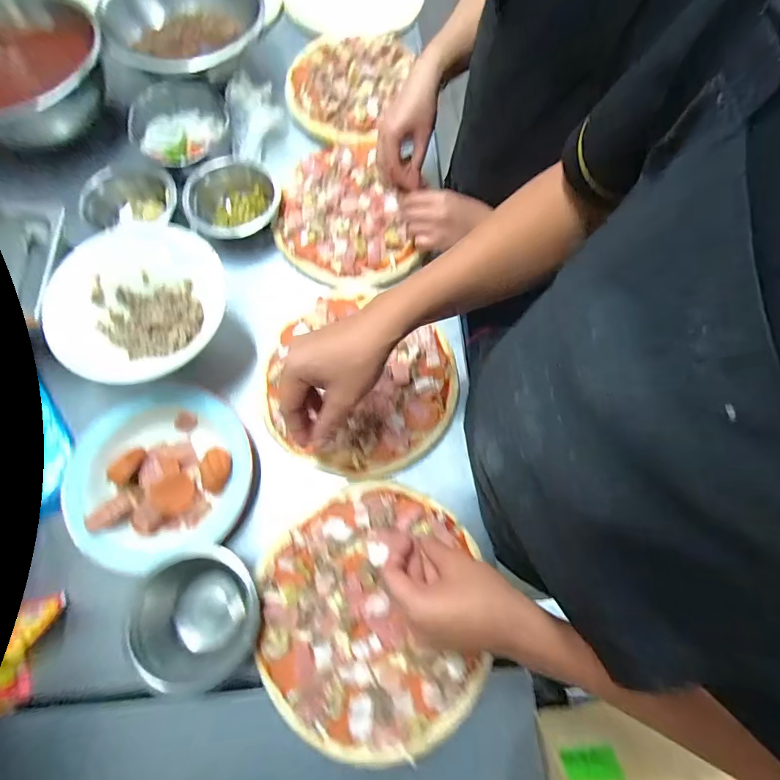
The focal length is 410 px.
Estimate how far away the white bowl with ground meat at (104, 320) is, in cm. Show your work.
Edges: (41, 303), (226, 303)
Physical size ≈ 22.7 cm
Apparent size = 226 − 41 = 185 px
Distance = focal length × physical size / apparent size = 410 × 22.7 / 185 = 50.3 cm
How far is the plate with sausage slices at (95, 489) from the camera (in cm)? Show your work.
Edges: (61, 483), (253, 483)
Physical size ≈ 22.9 cm
Apparent size = 253 − 61 = 192 px
Distance = focal length × physical size / apparent size = 410 × 22.9 / 192 = 48.9 cm
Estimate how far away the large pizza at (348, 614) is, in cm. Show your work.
Edges: (371, 482), (371, 768)
Physical size ≈ 30.0 cm
Apparent size = 768 − 482 = 286 px
Distance = focal length × physical size / apparent size = 410 × 30.0 / 286 = 43.0 cm
